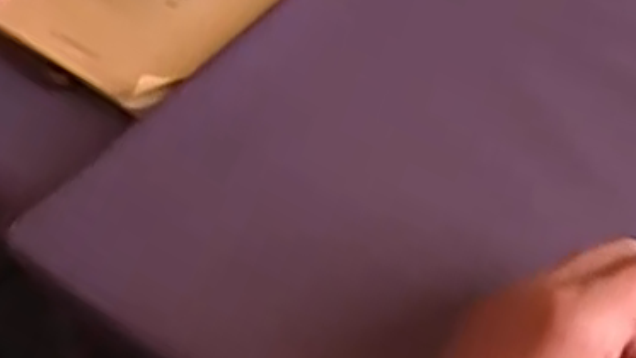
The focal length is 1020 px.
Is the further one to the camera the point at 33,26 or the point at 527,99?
the point at 33,26

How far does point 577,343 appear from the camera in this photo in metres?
0.304

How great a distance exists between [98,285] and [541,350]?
0.601 feet

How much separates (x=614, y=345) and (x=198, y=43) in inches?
12.06

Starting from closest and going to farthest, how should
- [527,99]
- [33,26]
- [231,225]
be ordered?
[231,225]
[527,99]
[33,26]

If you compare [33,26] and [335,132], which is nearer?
[335,132]

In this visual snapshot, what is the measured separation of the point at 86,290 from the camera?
0.406 metres

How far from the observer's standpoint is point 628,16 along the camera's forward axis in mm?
505

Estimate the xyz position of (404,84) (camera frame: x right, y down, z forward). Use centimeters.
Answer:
(4.2, -4.6, 48.8)

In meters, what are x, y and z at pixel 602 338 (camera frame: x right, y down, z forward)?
(0.086, 0.048, 0.308)

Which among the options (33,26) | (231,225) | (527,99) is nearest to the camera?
(231,225)

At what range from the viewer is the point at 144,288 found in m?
0.409

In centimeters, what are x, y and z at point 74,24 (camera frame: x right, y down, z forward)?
(-13.1, -8.3, 55.6)

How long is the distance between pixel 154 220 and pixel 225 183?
35mm

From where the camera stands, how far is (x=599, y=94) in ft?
1.587

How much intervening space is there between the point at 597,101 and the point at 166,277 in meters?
0.219

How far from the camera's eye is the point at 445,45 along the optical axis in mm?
502

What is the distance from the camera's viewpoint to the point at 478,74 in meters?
0.495

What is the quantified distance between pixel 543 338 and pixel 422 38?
229 millimetres

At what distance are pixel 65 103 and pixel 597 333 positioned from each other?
333mm

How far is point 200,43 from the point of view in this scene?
1.790 ft

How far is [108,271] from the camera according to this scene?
41.0cm
